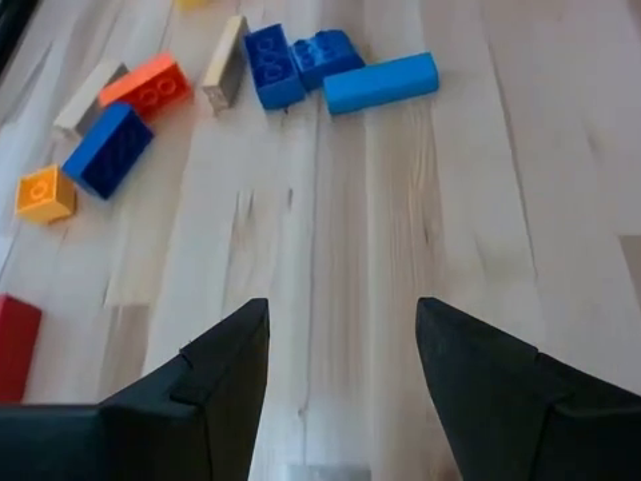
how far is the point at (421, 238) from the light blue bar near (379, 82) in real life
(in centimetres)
Roughly 11.6 cm.

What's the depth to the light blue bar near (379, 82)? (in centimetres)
Roughly 29.6 cm.

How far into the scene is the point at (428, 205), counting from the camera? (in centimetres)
Roughly 26.3 cm.

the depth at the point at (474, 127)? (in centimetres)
Roughly 28.2 cm.

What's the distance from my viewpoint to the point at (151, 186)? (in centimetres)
Roughly 31.0 cm.

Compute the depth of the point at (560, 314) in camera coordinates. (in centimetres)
Roughly 22.1 cm.

